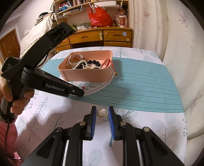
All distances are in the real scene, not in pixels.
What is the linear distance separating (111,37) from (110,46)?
0.12 m

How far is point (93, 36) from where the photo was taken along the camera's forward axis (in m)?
0.84

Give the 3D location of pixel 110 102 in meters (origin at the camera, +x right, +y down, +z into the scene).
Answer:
(0.020, 0.035, 0.180)

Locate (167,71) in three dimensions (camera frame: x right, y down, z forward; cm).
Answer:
(27.0, -6.6, 23.5)

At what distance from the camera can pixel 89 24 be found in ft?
3.58

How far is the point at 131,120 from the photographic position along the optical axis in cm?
14.6

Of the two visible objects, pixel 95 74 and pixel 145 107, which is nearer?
pixel 145 107

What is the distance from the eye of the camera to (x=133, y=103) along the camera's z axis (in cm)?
17.2

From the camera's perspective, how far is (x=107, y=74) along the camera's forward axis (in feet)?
0.71

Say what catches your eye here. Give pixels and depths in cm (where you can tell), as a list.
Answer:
- white curtain (165, 32)
- tray (88, 75): 21.3 cm
- wooden dresser (102, 37): 82.6 cm
- teal striped runner (140, 88): 19.9 cm
- pearl brooch (102, 113): 12.0 cm

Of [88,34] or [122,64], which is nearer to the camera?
[122,64]

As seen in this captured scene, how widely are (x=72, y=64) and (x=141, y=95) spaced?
0.826 feet

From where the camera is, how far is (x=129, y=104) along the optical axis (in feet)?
0.56

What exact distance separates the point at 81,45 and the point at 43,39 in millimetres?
1066

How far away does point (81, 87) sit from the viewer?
22.0cm

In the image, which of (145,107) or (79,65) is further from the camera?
(79,65)

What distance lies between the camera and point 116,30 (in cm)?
72.5

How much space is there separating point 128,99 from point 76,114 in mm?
129
